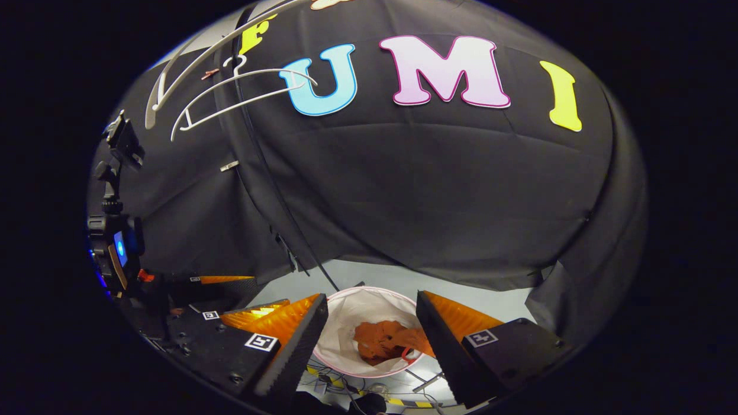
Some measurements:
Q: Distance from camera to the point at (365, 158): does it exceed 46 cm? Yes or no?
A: yes
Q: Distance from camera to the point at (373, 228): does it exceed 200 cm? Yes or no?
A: no
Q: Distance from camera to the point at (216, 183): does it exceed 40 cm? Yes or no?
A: yes
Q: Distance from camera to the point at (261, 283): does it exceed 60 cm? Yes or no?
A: yes
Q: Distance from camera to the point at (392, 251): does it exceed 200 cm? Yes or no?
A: no
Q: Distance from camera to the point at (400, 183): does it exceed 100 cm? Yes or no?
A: no
